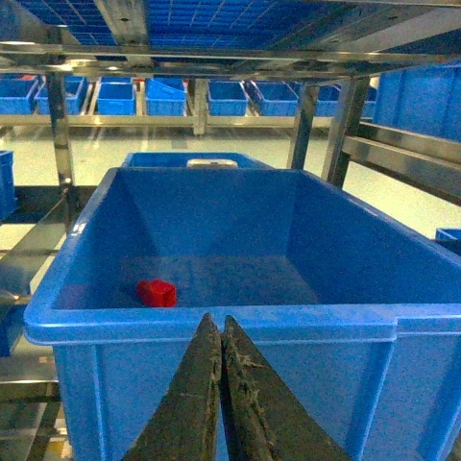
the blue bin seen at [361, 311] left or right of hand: Right.
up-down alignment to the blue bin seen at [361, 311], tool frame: 0.094 metres down.
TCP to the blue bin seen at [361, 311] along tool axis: 0.115 metres.
